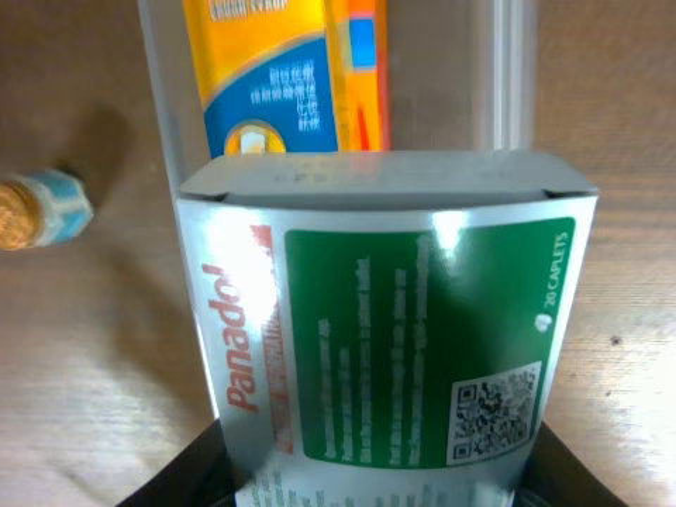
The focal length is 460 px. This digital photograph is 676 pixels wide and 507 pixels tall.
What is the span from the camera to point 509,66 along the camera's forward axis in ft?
0.77

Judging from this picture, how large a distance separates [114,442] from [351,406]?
0.38m

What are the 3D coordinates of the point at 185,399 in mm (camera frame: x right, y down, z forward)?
(-112, 108, 341)

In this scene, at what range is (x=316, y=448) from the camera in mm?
69

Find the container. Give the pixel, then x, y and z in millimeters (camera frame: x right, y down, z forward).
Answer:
(513, 71), at (92, -96, 235)

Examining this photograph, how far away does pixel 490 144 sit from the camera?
0.25 meters

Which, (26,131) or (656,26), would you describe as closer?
(656,26)

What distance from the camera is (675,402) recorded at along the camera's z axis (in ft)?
0.86

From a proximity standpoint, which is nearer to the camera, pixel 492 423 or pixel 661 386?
pixel 492 423

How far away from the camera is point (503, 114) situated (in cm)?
24.2

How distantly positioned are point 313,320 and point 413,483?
0.03 metres

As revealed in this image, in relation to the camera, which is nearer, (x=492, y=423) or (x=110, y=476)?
(x=492, y=423)

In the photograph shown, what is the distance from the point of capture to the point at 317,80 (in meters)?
0.17

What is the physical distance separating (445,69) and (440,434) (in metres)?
0.22

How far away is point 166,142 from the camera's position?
0.29m

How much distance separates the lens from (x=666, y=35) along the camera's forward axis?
216 mm

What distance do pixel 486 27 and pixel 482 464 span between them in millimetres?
229

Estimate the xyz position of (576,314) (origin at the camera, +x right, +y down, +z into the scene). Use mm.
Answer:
(140, 36, 261)
